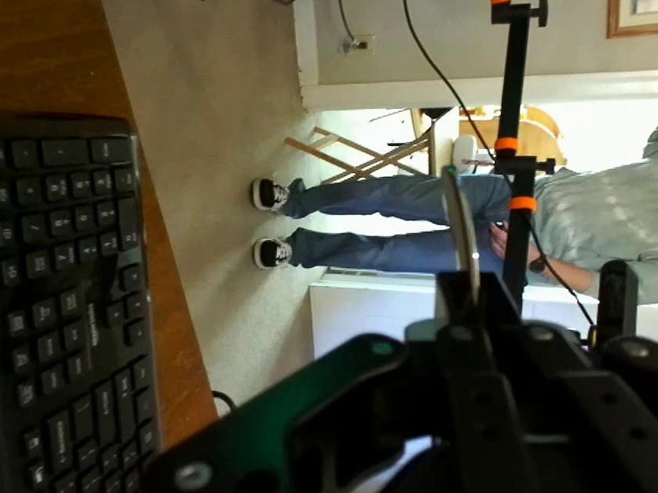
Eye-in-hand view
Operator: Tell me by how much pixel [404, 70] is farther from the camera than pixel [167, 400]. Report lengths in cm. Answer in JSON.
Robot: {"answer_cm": 189}
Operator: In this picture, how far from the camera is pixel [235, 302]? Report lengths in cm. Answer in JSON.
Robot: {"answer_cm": 204}
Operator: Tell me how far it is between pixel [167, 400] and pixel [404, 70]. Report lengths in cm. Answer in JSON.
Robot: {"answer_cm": 212}
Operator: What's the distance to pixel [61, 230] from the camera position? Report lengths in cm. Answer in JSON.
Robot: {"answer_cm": 32}
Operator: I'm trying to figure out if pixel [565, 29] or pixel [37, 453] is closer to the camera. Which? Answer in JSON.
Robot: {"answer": "pixel [37, 453]"}
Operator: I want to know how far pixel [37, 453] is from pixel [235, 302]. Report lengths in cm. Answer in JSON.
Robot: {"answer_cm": 174}
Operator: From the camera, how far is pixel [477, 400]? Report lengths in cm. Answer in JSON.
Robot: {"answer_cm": 9}
